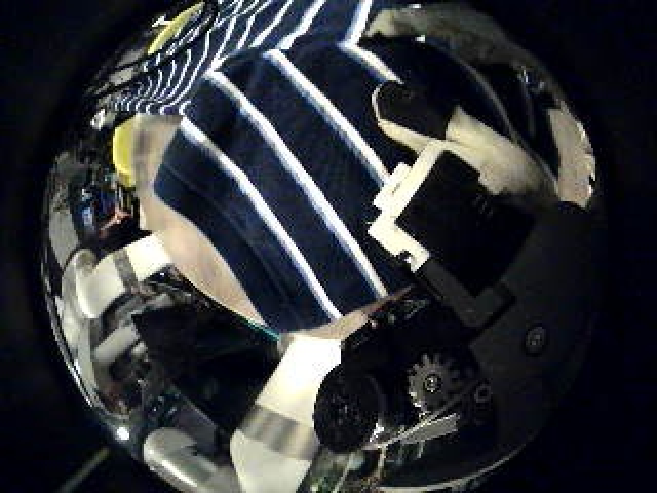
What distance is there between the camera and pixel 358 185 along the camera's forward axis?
66 mm

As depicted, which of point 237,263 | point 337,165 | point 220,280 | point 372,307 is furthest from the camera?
point 220,280

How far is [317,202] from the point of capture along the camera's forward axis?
7.6cm

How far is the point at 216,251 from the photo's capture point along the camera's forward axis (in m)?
0.12

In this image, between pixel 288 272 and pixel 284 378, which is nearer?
pixel 288 272

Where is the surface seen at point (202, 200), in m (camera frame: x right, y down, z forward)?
(-0.100, -0.035, 0.104)

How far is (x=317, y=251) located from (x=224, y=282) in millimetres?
111

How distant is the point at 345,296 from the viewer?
0.299 feet

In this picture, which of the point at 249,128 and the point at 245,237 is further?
the point at 245,237

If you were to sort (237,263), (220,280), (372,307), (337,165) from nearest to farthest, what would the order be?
(337,165)
(372,307)
(237,263)
(220,280)

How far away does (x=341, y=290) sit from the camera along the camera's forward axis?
91 millimetres

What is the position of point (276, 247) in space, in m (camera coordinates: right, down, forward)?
(-0.030, 0.003, 0.096)

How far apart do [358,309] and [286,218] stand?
71 millimetres

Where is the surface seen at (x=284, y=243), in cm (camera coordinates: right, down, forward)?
(-2.4, 0.1, 9.3)

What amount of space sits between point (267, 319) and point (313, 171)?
0.403 ft

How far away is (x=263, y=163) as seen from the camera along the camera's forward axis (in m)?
0.08

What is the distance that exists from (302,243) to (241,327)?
0.31 metres

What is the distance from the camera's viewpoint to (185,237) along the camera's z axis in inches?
5.39

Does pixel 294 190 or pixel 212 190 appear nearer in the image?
pixel 294 190

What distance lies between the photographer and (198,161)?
0.09 m

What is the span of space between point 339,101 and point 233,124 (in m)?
0.07

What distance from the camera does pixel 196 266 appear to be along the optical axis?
0.15 m
